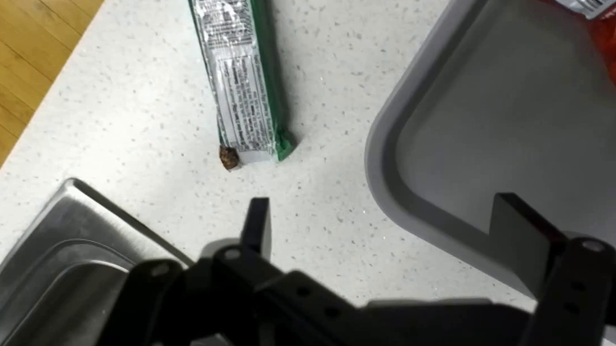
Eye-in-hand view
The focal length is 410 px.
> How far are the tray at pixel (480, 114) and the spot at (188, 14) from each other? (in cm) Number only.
18.9
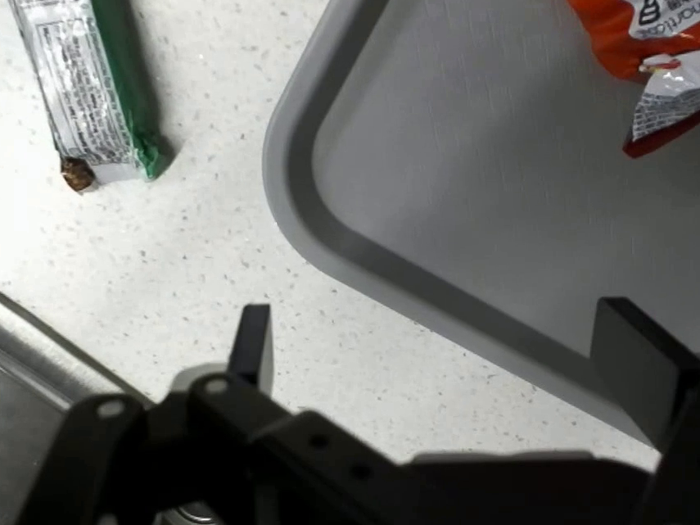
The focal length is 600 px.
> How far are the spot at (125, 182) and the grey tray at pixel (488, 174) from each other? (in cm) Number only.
16.9
